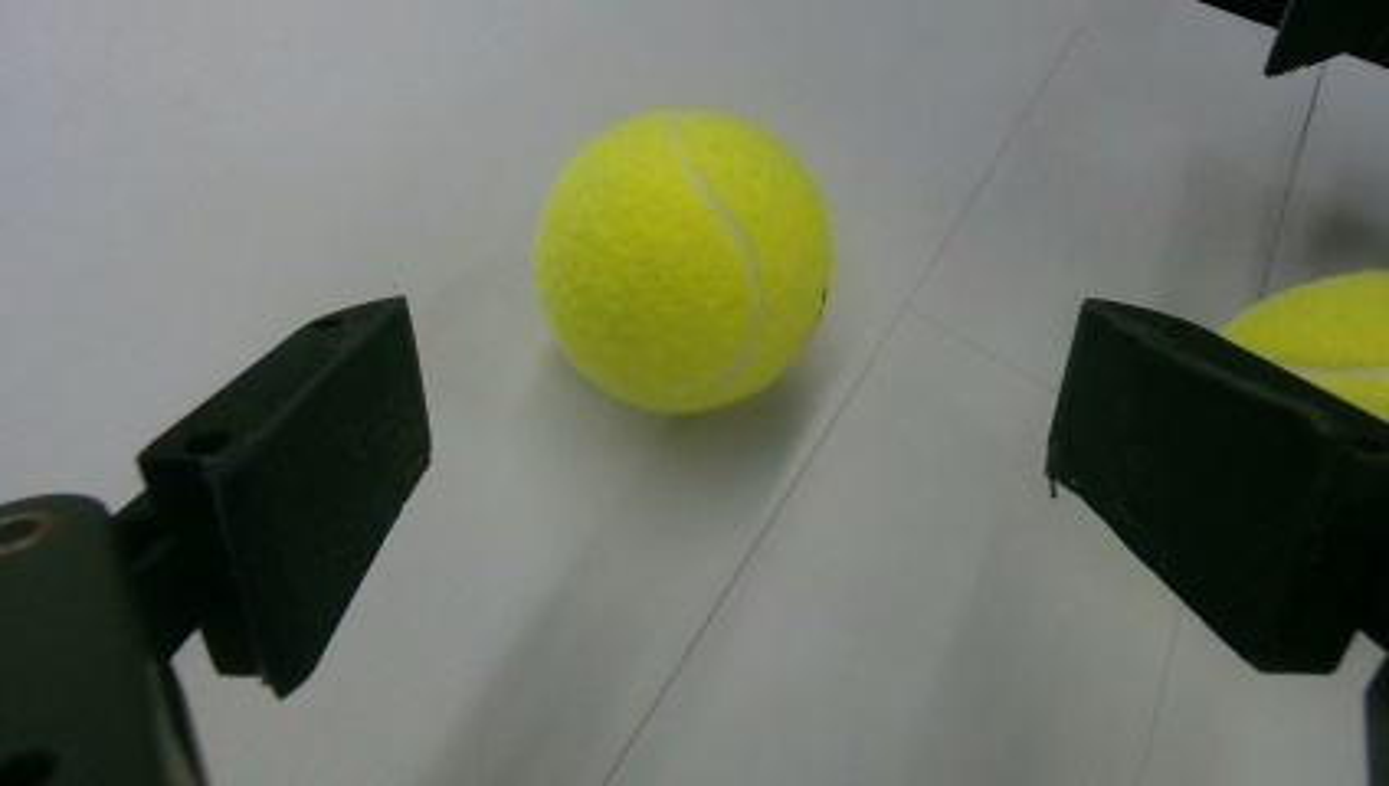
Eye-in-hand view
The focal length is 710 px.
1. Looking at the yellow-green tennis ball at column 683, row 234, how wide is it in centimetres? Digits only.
6.0
